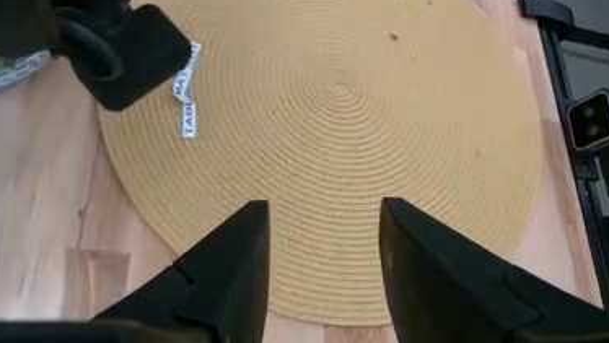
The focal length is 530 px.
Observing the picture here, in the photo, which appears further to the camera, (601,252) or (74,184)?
(601,252)

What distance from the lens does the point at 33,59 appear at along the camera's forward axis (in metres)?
0.363

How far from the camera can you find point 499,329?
0.203 ft

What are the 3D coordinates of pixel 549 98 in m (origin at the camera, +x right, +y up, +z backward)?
(0.229, 0.069, -0.499)

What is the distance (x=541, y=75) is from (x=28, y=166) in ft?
1.481

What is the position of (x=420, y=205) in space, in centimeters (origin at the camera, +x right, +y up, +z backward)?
(9.0, -2.6, -41.7)

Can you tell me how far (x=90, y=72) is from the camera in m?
0.270

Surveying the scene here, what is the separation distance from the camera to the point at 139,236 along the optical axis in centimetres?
34.6

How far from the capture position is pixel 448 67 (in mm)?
477

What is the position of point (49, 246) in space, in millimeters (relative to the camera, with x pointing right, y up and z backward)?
(-161, -47, -328)

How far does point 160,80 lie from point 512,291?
0.255 meters

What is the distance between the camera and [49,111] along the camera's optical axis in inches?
14.07

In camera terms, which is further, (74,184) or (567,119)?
(567,119)

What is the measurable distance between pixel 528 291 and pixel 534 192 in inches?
16.43

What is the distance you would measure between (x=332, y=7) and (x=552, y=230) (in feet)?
0.867

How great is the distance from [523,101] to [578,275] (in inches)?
6.17

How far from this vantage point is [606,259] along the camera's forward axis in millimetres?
452

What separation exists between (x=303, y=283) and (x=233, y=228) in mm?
284

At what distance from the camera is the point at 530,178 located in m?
0.457

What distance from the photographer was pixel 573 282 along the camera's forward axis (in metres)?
0.436

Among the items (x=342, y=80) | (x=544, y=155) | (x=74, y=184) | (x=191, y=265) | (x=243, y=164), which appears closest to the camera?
(x=191, y=265)

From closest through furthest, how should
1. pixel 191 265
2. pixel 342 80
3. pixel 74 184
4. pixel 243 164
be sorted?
pixel 191 265 → pixel 74 184 → pixel 243 164 → pixel 342 80

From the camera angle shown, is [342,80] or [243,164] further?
[342,80]
